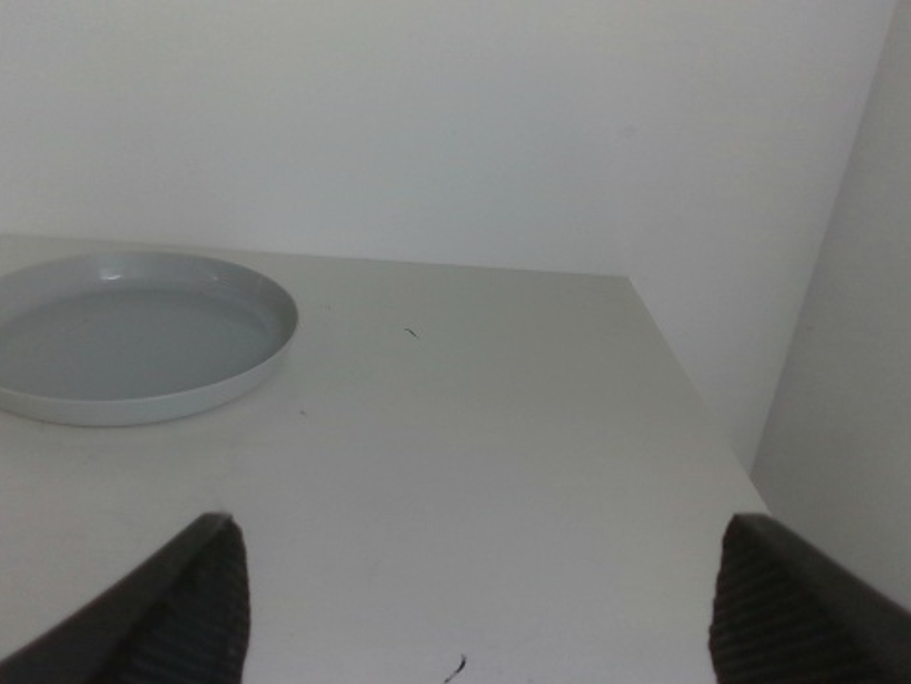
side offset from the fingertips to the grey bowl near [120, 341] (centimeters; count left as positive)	19.4
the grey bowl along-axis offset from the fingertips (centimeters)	36.5
